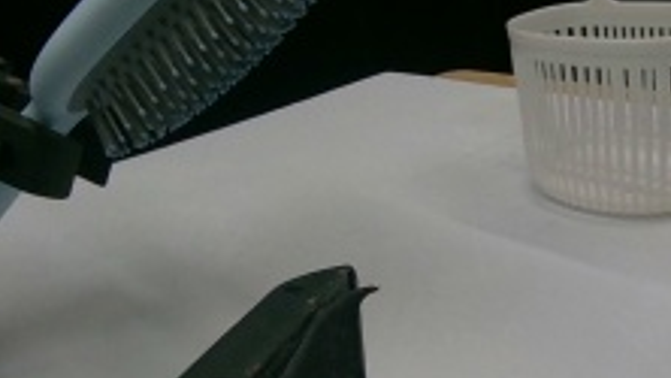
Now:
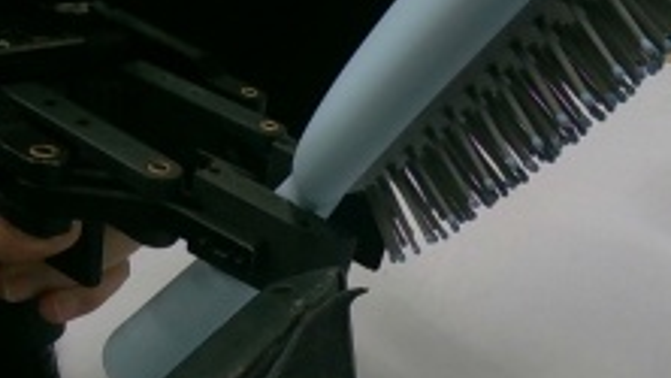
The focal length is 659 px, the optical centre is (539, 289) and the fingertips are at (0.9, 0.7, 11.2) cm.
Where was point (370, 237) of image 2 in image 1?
[93, 147]
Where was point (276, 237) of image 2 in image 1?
[17, 138]
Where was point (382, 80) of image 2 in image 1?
[90, 19]
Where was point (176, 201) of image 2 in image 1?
out of view
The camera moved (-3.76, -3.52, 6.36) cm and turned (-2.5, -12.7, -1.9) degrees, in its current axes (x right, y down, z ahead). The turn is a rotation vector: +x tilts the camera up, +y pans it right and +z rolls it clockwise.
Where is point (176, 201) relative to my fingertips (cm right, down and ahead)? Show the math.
Match in image 1: out of view, so can't triangulate
Estimated depth ~ 15.1 cm
Right of the camera = (x - centre x) * depth / focal length = (176 - 539) * 15.1 / 659 = -8.3 cm
Down from the camera = (y - centre y) * depth / focal length = (201 - 289) * 15.1 / 659 = -2.0 cm
From the fingertips = (right, down, depth) - fingertips = (-8.3, -2.0, 15.1) - (0.9, 0.7, 11.2) = (-9.2, -2.7, 3.9) cm
If I closed now, would that point be between the fingertips? no
